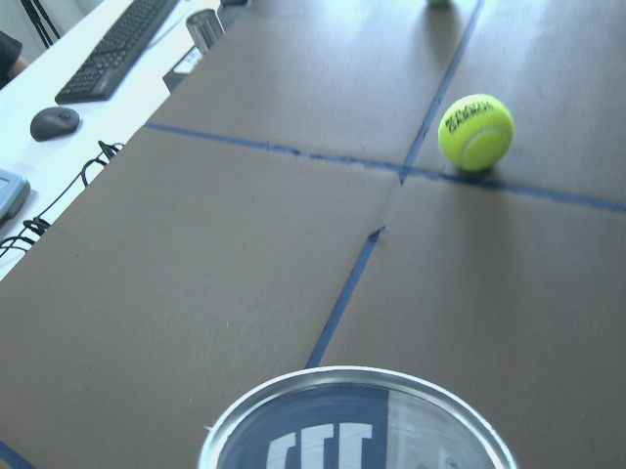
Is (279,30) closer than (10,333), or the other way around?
(10,333)

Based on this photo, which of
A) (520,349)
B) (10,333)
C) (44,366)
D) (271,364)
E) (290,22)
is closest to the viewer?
(520,349)

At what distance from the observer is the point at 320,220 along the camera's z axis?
566 millimetres

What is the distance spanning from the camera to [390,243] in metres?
0.52

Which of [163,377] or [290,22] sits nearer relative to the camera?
[163,377]

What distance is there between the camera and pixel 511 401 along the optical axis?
1.209 feet

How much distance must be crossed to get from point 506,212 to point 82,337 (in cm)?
48.8

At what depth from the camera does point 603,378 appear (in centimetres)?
36.8

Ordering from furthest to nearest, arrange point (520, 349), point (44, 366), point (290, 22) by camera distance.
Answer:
1. point (290, 22)
2. point (44, 366)
3. point (520, 349)

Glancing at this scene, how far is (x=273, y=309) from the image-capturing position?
48.2cm

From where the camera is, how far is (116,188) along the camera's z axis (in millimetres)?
686

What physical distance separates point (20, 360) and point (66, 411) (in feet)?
0.34

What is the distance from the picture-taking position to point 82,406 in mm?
434

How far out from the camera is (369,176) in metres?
0.60

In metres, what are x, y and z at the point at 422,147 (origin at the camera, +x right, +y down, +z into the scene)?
(0.144, -0.120, 0.604)

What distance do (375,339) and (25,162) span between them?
79.9cm

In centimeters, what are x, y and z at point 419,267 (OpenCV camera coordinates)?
(11.3, 3.2, 48.7)

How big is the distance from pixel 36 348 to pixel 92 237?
6.83 inches

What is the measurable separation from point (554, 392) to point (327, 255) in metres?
0.26

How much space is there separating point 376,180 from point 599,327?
0.30 meters

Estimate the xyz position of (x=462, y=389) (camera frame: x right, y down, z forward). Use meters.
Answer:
(0.125, 0.129, 0.383)

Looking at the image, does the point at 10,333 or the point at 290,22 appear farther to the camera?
the point at 290,22

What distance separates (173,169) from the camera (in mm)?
686
